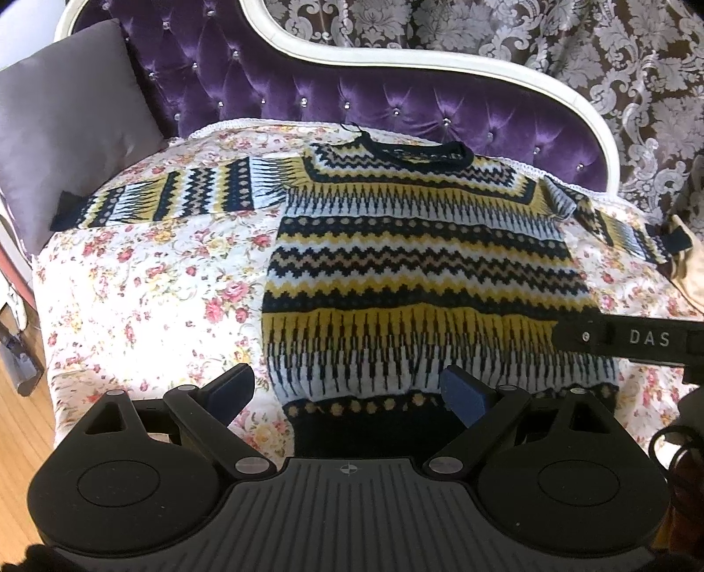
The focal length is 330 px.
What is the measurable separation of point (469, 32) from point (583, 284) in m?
0.47

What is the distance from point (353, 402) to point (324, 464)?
0.666 feet

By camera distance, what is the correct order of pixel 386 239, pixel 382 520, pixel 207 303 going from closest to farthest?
pixel 382 520, pixel 207 303, pixel 386 239

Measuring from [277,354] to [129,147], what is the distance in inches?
19.51

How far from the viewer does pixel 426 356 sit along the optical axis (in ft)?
0.91

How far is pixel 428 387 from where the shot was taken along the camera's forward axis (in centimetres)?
26.6

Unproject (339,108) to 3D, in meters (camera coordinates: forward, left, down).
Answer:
(0.561, 0.017, -0.362)

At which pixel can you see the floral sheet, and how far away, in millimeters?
[145, 286], 325 millimeters

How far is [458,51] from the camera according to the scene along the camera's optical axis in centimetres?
45.9

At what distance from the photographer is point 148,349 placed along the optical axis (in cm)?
31.5

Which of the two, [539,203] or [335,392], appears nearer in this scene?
[335,392]

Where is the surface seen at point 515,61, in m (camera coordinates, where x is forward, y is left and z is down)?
(0.433, -0.308, -0.433)

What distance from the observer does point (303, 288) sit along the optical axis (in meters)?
0.32

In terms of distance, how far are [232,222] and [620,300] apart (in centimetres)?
51.7

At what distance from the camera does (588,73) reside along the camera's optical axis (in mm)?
376

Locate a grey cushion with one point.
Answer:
[66,132]

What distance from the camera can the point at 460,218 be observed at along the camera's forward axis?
0.40m

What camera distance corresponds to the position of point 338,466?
0.203 ft

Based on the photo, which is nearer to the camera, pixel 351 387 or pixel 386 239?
pixel 351 387
